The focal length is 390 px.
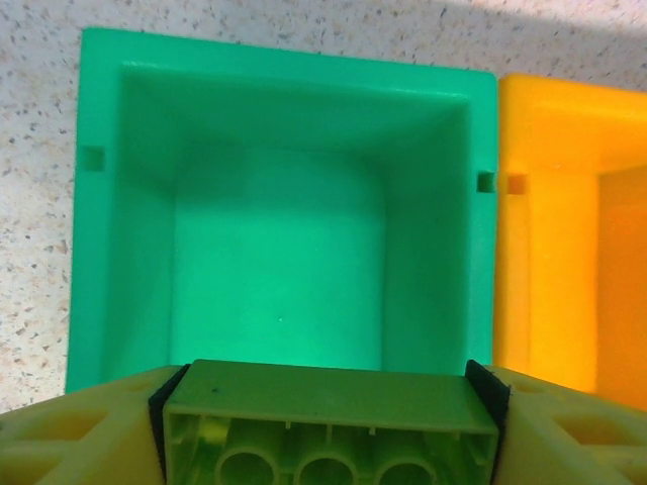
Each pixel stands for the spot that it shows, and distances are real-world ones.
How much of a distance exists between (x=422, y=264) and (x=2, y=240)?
180mm

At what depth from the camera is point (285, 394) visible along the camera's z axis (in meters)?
0.077

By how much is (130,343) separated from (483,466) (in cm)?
10.5

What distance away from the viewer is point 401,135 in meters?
0.156

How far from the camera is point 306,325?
18.6 centimetres

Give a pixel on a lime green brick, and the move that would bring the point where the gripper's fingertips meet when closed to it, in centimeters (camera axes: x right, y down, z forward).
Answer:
[324, 399], offset (-0.1, -0.3, -1.6)

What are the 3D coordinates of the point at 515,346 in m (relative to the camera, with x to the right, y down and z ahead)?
(0.059, 0.032, 0.120)

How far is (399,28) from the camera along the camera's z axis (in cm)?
20.0

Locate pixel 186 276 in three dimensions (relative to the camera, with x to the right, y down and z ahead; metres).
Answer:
(-0.062, 0.016, 0.177)

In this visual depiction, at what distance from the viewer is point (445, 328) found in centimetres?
13.6

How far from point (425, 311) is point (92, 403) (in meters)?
0.115

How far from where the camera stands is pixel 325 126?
15.2 cm

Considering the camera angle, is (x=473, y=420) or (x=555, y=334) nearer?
(x=473, y=420)

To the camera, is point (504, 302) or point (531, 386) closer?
point (531, 386)

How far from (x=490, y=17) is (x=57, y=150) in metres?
0.225

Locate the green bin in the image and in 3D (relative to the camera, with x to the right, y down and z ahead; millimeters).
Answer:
(101, 253), at (-58, 3, 102)

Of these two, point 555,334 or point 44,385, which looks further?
point 555,334

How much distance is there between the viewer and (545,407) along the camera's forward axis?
69mm

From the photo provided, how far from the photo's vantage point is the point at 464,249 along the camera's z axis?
0.405 feet
